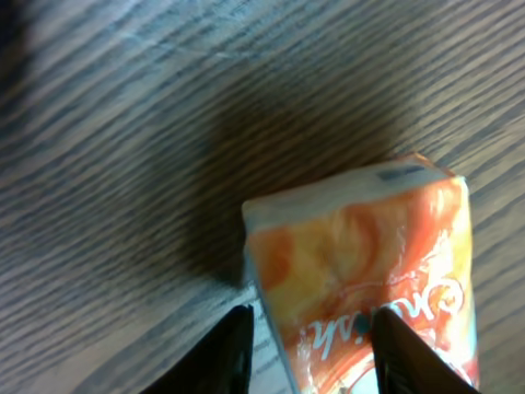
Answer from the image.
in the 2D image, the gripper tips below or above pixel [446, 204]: Below.
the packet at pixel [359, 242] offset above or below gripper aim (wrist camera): Up by 2.8 cm.
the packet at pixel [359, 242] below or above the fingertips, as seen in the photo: Above.
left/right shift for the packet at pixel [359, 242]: Right by 1.0 cm.
